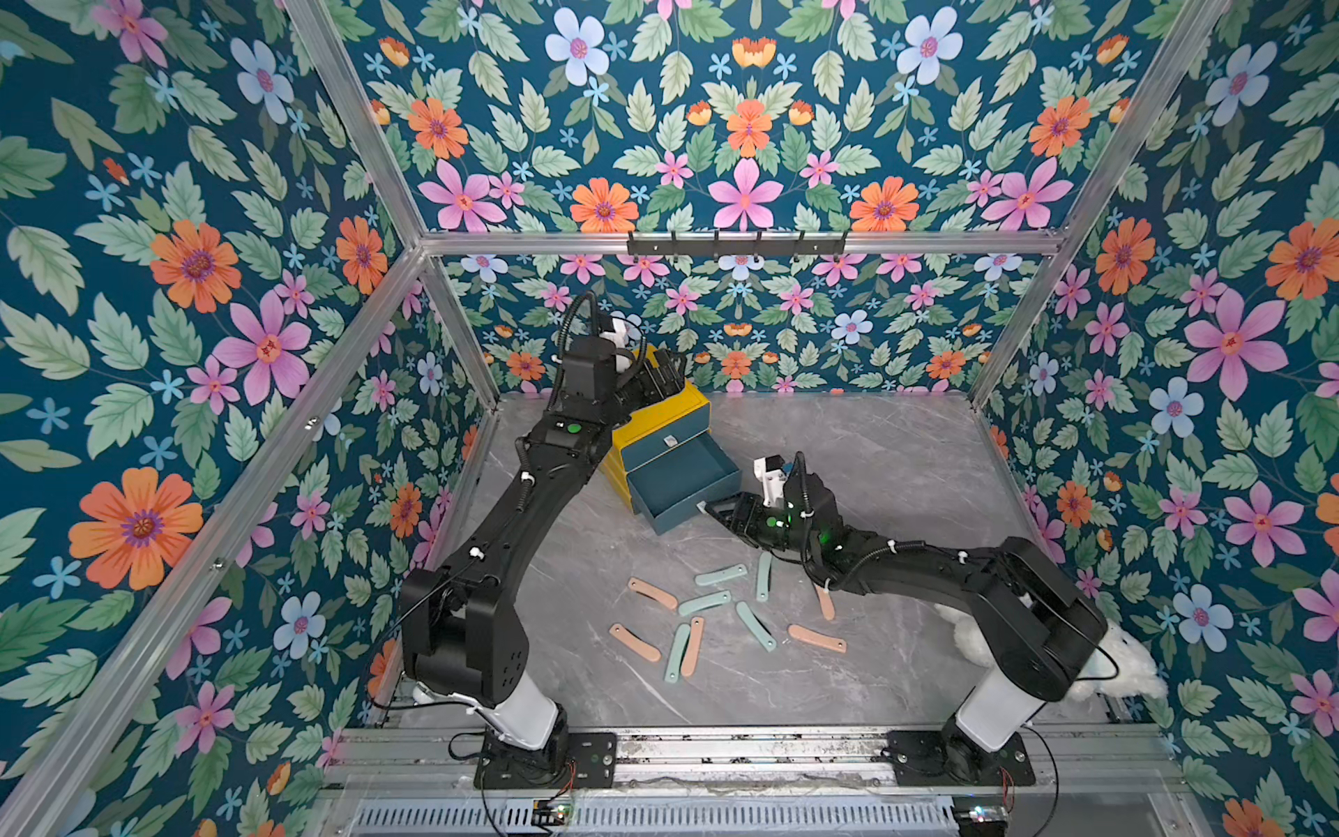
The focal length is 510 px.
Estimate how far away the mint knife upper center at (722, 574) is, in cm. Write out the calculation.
Edge pixels: (696, 581), (747, 568)
Actual size ≈ 9.6 cm
Apparent size = √((747 - 696)² + (581 - 568)²) = 53 px
Depth = focal length · actual size / apparent size = 510 · 9.6 / 53 = 92.4 cm
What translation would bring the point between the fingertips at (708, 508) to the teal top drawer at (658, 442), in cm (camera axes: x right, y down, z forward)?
-8.7, -11.0, 2.5
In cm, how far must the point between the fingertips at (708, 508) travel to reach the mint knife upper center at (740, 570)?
16.1
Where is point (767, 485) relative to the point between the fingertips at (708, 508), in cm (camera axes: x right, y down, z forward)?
9.3, -4.2, -4.7
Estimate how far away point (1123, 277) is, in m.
0.841
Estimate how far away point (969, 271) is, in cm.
101.4
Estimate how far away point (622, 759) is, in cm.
76.1
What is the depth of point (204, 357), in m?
0.574
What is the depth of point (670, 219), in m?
0.930
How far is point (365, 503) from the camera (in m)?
0.843
